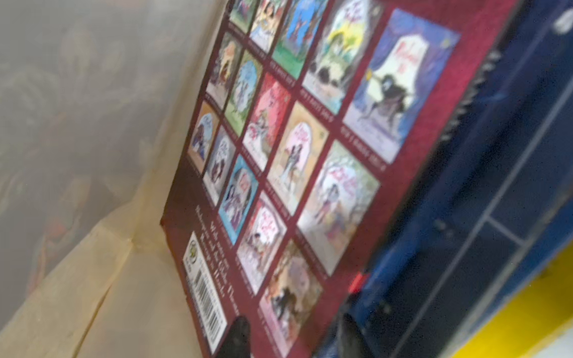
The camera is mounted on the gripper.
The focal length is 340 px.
Quick check: how far is the spot at pixel column 260, row 167 from the spot at pixel column 515, row 313 (cm)? Number only.
9.8
Please report the distance between the lens and the spot at pixel column 515, row 313. In cm, please. Number only.
11.9
For the log: distance between the spot at pixel column 420, row 240 and the spot at pixel column 256, row 10 (cm)? Number only.
10.9
Camera-to-spot at pixel column 277, row 235 range (cm)? Number only.
12.1
I want to know how far the spot at pixel column 371, row 327 is from the spot at pixel column 277, row 235. In cm, please. Number only.
3.9
What's the depth of the spot at pixel column 420, row 240 in this frame (cm)? Number only.
9.2
